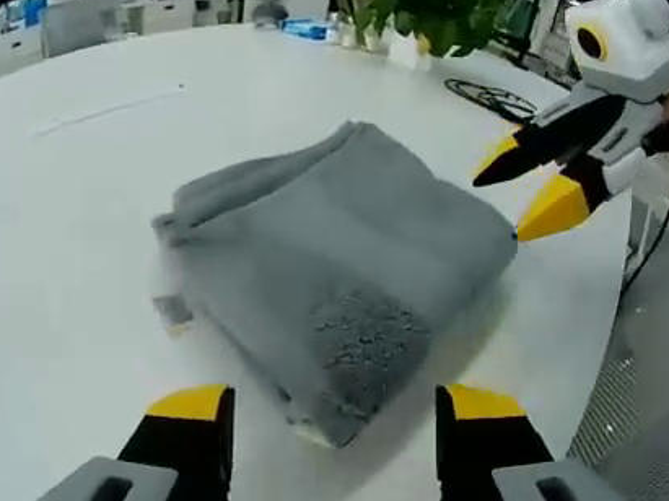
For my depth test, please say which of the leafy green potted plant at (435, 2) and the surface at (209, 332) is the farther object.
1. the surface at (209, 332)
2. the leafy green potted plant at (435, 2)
2.
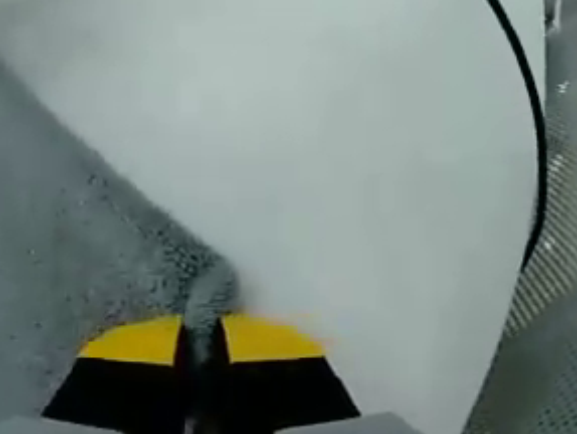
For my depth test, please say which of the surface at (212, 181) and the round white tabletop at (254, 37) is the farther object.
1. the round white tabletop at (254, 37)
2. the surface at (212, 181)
1.
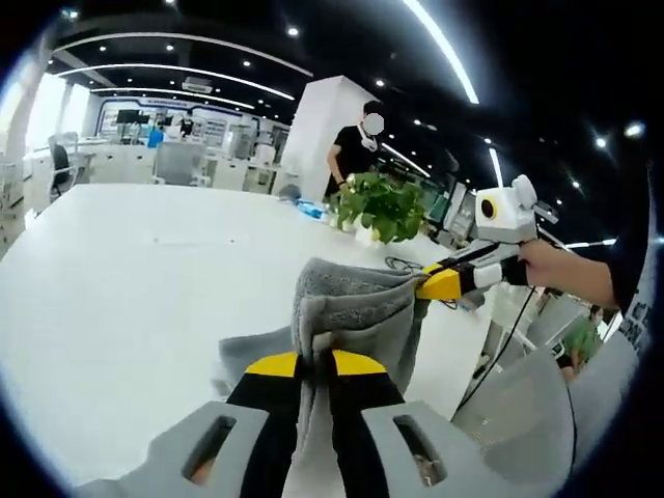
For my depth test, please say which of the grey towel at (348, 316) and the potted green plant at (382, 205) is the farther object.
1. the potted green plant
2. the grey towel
1.
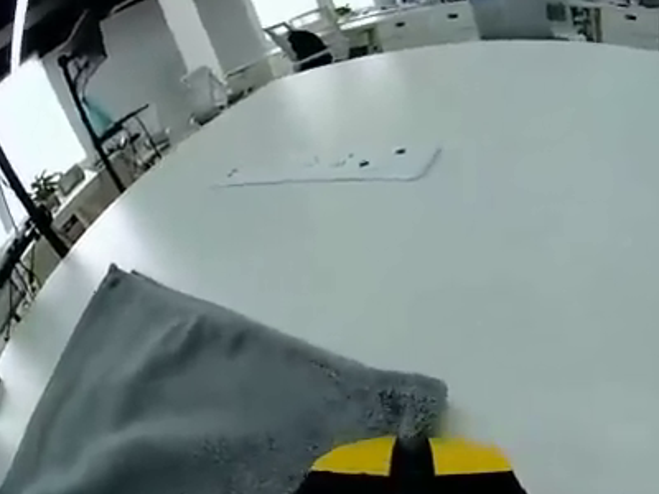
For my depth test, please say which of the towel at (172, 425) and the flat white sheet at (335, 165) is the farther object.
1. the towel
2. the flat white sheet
2.
